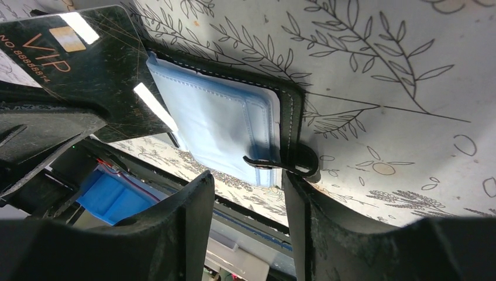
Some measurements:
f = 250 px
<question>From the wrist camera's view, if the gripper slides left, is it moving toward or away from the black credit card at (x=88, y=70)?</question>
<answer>toward</answer>
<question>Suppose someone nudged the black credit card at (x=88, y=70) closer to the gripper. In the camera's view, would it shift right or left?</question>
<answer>right</answer>
